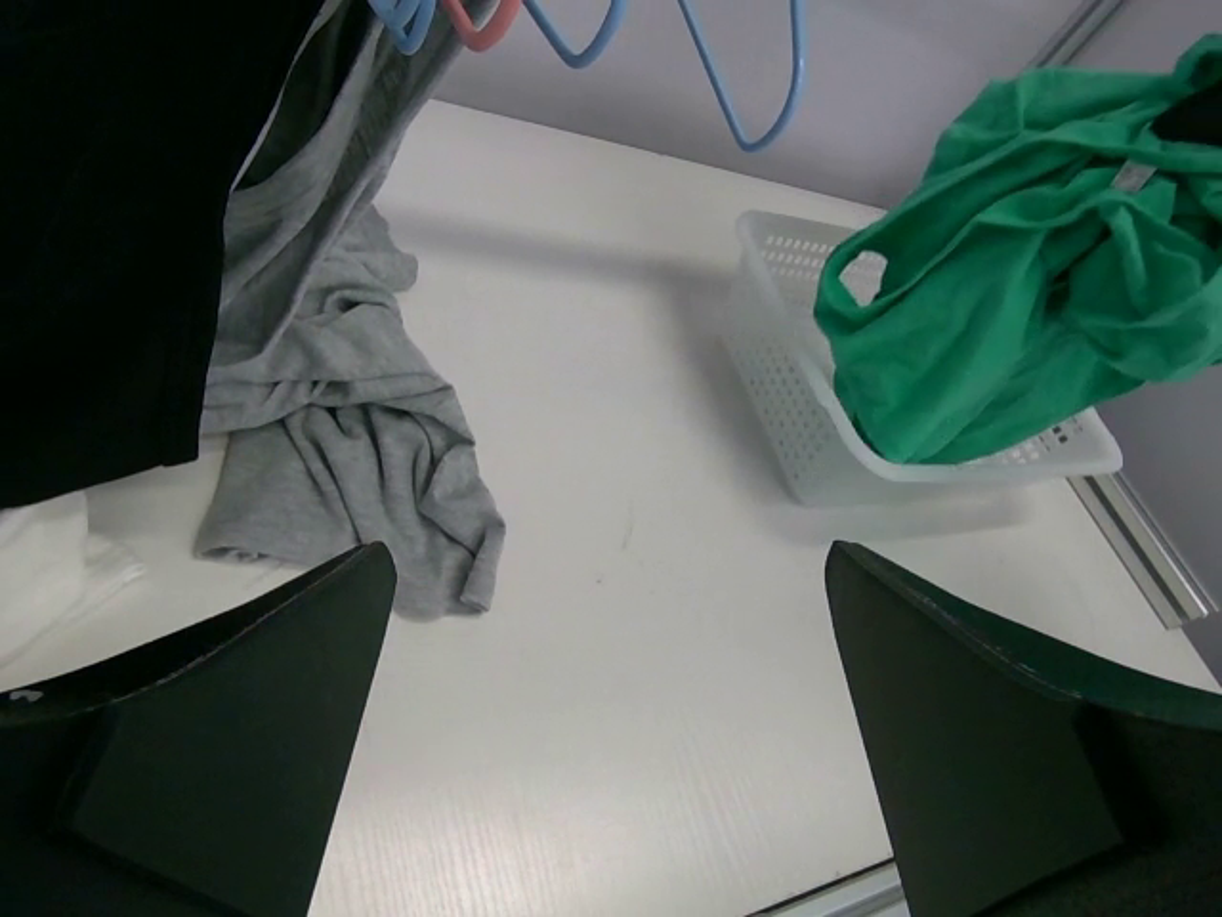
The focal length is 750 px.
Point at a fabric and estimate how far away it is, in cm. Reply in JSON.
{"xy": [1045, 291], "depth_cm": 44.2}
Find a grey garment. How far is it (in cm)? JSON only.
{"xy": [350, 453], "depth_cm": 41.7}
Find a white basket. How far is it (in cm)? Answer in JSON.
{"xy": [778, 348], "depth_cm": 57.2}
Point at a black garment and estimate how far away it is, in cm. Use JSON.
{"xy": [138, 104], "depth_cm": 23.4}
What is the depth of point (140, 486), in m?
0.387
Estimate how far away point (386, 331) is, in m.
0.441
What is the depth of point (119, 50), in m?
0.222
